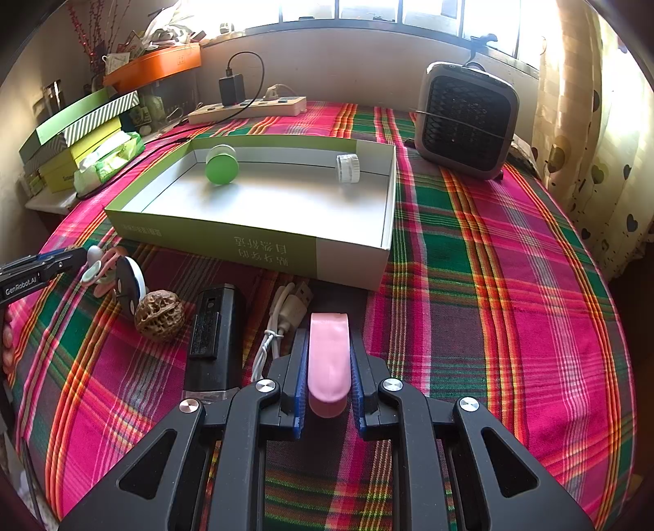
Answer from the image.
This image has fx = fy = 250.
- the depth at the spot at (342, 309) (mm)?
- It's 144 mm away.
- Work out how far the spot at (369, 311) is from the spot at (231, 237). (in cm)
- They're about 9.1 cm apart.
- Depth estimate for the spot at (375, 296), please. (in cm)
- 14.8 cm from the camera.
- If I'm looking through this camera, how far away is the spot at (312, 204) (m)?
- Roughly 0.204 m from the viewpoint.
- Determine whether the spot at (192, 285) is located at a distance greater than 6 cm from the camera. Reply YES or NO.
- YES
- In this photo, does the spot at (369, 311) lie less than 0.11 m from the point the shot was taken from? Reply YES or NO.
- NO
